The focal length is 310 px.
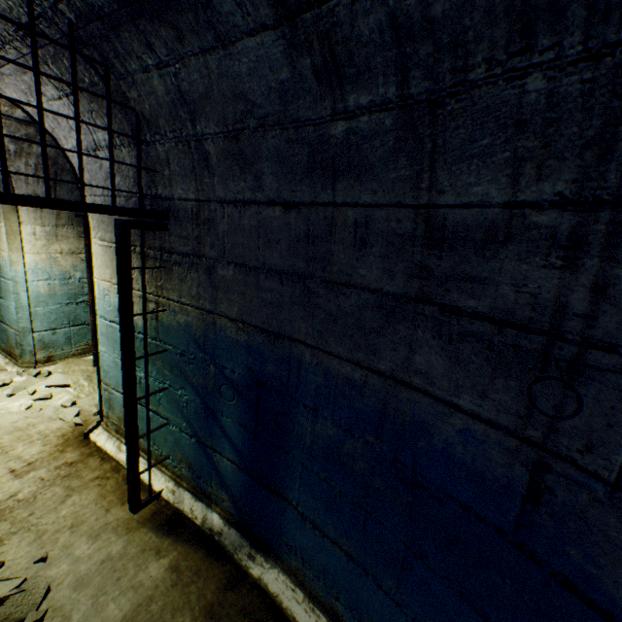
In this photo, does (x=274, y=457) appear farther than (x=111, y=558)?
No

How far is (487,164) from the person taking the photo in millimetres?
911

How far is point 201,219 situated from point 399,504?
5.91 ft

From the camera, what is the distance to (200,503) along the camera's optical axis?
7.57 ft

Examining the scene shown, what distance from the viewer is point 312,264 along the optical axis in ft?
4.86

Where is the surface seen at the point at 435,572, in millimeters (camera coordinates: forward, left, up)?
(1195, -480, -1007)

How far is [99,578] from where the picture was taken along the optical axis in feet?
6.16

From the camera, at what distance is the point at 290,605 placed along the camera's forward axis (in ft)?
5.86

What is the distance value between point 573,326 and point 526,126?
0.54 m

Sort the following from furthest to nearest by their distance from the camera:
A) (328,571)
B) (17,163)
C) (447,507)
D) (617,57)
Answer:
(17,163)
(328,571)
(447,507)
(617,57)

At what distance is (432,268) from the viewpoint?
3.62 feet

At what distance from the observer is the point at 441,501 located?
1152mm

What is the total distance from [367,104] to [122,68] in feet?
4.49

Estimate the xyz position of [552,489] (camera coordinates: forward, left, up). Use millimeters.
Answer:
(887, -689, -508)

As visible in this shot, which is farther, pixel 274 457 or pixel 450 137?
pixel 274 457

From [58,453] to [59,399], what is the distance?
3.23 ft

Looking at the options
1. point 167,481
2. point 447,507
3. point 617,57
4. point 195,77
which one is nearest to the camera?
point 617,57

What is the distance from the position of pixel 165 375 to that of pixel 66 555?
1.23m

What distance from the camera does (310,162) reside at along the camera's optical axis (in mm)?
1357

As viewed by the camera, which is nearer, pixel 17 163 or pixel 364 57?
pixel 364 57

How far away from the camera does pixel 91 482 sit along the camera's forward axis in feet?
8.36

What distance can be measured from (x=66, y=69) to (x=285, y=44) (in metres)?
1.49

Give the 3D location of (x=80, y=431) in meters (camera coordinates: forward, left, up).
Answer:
(3.13, 2.33, -1.21)
